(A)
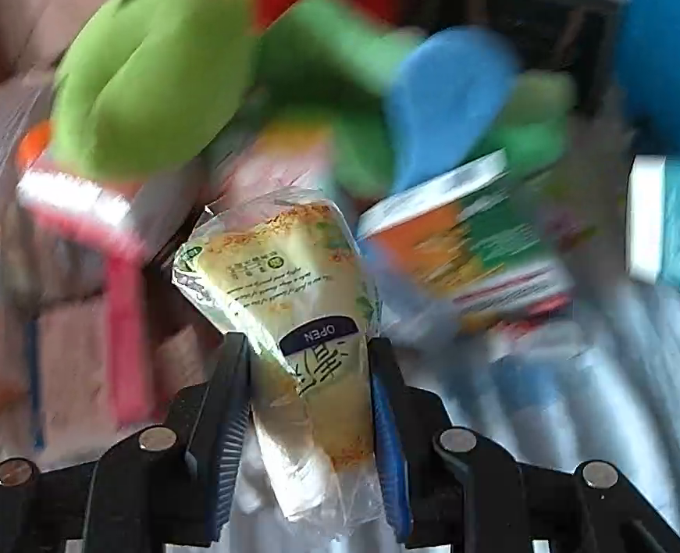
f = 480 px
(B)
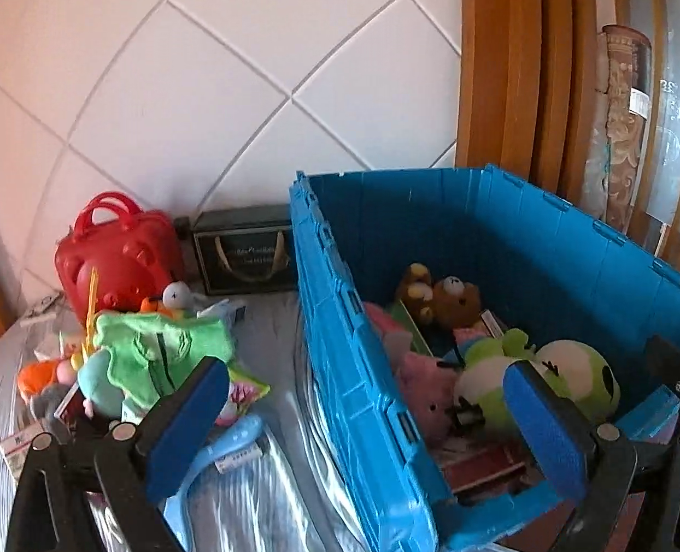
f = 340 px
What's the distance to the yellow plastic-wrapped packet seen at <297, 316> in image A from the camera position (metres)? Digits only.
0.119
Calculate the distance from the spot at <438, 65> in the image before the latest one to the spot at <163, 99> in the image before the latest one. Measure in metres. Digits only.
0.139
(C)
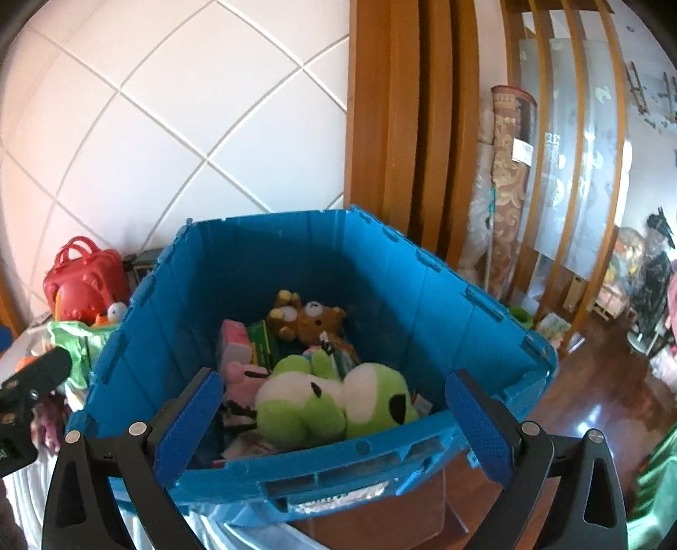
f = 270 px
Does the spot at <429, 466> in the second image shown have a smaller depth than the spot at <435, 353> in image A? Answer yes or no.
Yes
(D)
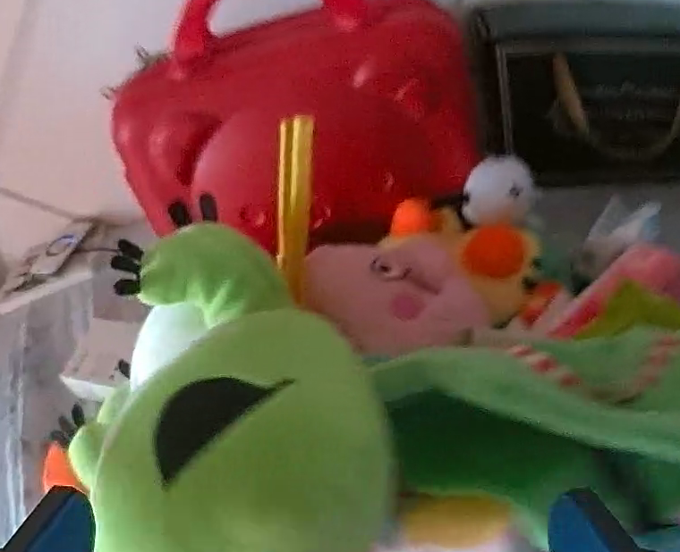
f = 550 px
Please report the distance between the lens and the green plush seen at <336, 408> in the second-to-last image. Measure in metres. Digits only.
0.276
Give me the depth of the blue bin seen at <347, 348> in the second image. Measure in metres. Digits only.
0.219
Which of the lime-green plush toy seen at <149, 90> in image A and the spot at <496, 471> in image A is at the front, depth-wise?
spot at <496, 471> in image A
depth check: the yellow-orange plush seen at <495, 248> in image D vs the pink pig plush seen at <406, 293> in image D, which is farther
yellow-orange plush
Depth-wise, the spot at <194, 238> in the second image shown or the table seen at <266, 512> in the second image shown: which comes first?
table seen at <266, 512> in the second image shown
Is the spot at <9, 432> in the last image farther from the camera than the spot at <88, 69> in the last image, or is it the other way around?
spot at <88, 69> in the last image
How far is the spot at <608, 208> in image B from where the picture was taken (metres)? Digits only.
0.902
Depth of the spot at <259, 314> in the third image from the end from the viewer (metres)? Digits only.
0.680
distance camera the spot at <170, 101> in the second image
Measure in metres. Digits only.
0.623
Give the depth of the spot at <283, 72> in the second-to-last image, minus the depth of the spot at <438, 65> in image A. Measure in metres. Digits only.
0.459
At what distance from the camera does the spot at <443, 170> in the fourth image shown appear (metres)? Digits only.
0.451
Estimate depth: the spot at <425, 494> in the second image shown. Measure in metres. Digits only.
0.121
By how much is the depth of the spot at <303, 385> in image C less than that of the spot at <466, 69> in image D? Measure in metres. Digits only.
0.139
